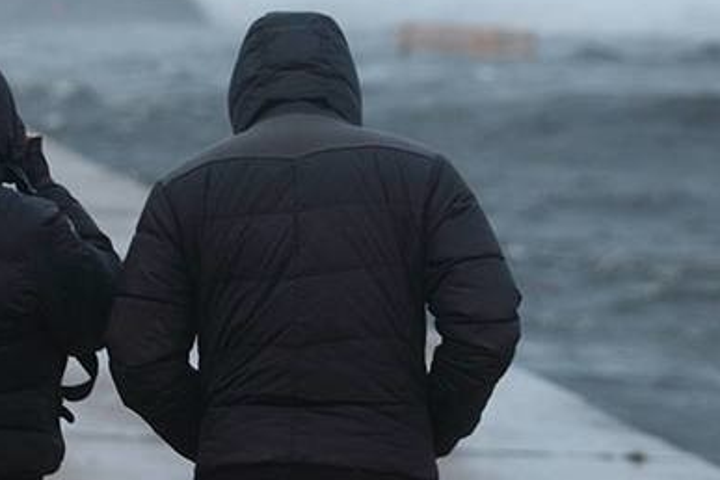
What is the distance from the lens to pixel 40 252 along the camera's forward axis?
7452 mm

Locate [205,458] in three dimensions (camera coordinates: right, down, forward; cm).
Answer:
(-26, 37, 737)

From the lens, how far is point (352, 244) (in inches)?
287

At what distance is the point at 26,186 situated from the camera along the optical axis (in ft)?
26.0

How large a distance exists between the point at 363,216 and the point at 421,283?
7.3 inches

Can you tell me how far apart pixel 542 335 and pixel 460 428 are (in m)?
23.1

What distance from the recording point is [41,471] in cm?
760

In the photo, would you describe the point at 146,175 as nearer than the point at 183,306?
No

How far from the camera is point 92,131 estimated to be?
67718mm

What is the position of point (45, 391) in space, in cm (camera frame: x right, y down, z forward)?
(-55, 26, 769)

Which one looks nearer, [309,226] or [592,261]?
[309,226]

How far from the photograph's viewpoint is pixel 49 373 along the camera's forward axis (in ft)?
25.2

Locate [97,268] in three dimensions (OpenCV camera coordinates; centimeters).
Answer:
(-45, 5, 754)

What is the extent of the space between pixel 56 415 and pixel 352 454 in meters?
0.76

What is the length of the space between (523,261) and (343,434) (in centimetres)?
3253

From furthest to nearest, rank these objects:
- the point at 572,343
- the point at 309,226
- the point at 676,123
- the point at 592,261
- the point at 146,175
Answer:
1. the point at 676,123
2. the point at 146,175
3. the point at 592,261
4. the point at 572,343
5. the point at 309,226

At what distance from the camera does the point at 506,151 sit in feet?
222

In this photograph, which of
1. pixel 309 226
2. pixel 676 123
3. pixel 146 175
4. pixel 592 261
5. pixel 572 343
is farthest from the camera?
pixel 676 123

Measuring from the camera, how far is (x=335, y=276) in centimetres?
729

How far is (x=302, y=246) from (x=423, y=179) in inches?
9.2

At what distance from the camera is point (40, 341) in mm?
7595

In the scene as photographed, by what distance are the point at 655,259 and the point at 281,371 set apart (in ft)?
111

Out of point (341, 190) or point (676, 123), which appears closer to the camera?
point (341, 190)
